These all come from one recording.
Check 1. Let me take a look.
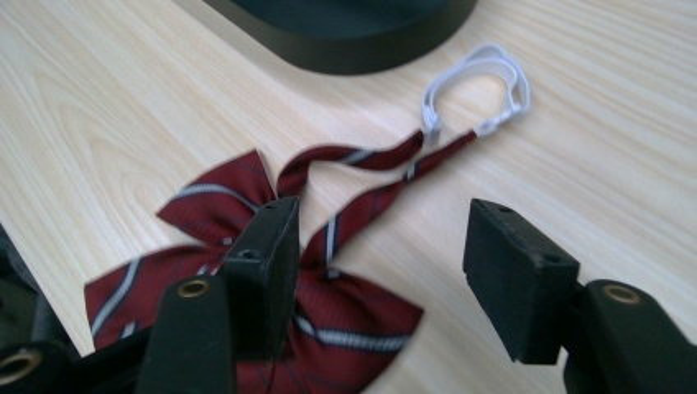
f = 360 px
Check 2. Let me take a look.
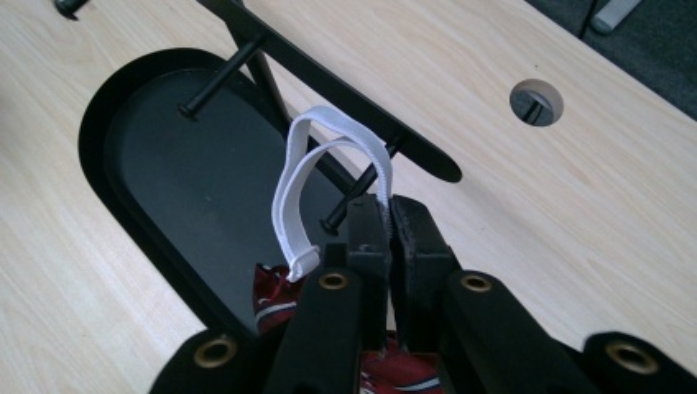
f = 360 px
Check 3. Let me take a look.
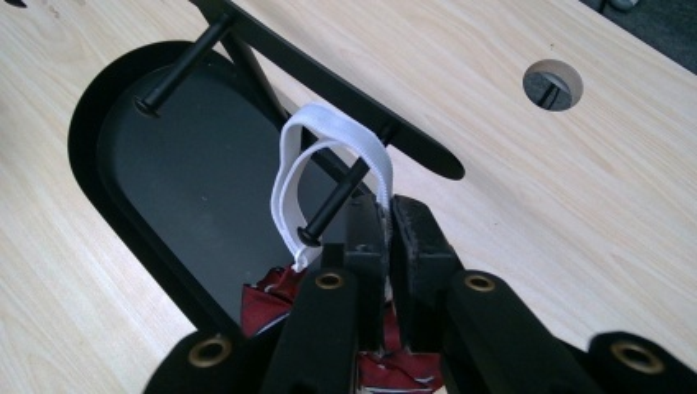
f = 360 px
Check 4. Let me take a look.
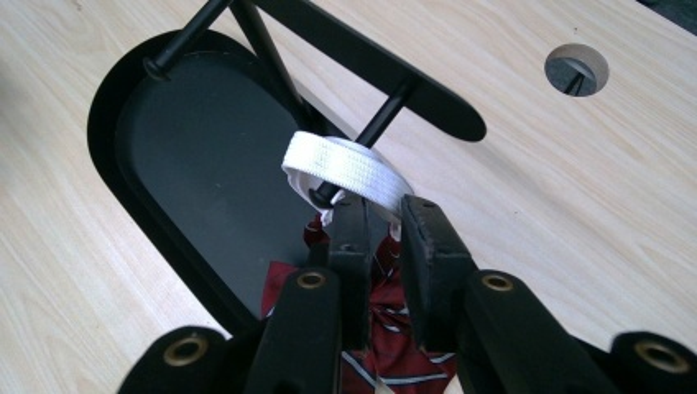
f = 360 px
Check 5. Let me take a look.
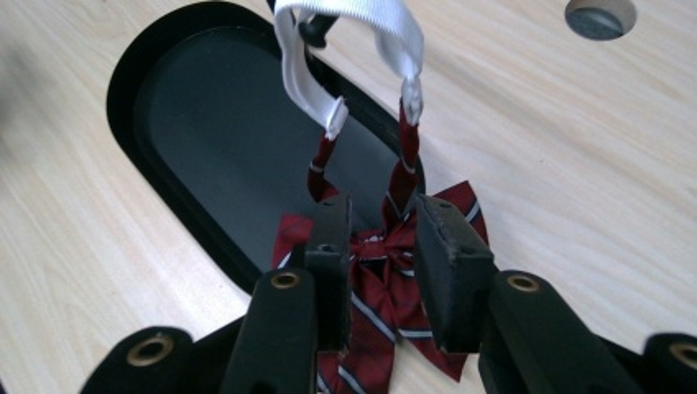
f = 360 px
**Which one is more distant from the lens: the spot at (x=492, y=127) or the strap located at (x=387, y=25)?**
spot at (x=492, y=127)

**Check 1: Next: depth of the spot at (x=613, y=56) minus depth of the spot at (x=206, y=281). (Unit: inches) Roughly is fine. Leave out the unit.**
5

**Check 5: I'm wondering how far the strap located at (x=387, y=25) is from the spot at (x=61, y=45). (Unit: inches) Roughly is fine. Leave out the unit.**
17

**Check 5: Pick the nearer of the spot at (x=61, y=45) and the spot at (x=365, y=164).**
spot at (x=365, y=164)

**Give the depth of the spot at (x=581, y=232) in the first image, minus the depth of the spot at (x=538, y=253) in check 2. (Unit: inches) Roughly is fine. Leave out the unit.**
-5

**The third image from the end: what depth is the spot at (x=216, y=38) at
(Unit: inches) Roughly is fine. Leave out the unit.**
5

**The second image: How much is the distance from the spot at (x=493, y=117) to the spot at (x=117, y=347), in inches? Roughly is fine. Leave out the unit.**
15

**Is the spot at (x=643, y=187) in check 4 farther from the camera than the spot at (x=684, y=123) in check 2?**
no

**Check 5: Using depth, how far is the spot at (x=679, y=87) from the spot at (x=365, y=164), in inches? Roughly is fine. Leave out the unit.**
9

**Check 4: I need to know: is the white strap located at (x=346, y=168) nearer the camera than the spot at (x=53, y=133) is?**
yes

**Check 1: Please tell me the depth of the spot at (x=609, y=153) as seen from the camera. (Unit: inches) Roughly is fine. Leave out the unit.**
7

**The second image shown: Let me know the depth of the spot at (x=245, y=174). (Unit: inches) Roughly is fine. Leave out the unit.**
12

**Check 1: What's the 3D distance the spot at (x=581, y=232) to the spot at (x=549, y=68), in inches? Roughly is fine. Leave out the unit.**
4

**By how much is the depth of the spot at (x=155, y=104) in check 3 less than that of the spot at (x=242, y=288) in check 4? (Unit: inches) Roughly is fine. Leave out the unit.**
6

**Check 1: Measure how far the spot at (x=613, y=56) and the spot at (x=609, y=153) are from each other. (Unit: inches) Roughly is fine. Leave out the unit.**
2

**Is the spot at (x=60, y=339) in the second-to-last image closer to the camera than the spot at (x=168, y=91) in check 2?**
yes

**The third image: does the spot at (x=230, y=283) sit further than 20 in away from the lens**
no

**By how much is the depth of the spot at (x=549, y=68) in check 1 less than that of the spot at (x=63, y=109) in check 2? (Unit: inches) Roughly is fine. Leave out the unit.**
6

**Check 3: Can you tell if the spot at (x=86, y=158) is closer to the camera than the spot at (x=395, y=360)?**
no

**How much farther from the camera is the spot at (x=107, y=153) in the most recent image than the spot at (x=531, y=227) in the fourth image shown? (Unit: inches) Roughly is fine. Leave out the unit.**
2

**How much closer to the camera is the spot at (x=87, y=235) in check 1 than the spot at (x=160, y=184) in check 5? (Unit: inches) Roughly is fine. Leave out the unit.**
4

